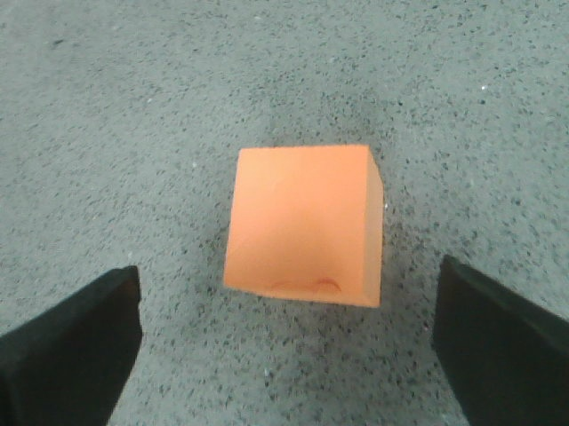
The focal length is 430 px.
<question>Does the point at x=153, y=382 sit beyond the 560 millimetres mark from the camera? Yes or no?</question>
<answer>No</answer>
<question>Depth ordering question: the point at x=540, y=157 in front of the point at x=441, y=363 relative to the camera? Yes or no?</question>
<answer>No</answer>
<question>From this vantage point, how far off is the point at x=212, y=171? I need it in millimetres. No need to be exact. Don't use digits.</question>
<answer>Two hundred seventy-two millimetres</answer>
<question>Tell me how far into the scene the point at x=556, y=342 sits, measured from the camera. I need it in millimetres. No need to be exact. Don't use digits.</question>
<answer>Sixty-nine millimetres</answer>
<question>How far off is the point at x=551, y=389 from whoever took this picture? I need it in millimetres. No need to be exact. Don't use digits.</question>
<answer>Sixty-eight millimetres</answer>
<question>What depth would a depth sensor at the camera report for the point at x=555, y=328? I need it in millimetres. No need to be exact. Don't use digits.</question>
<answer>Seventy-three millimetres</answer>
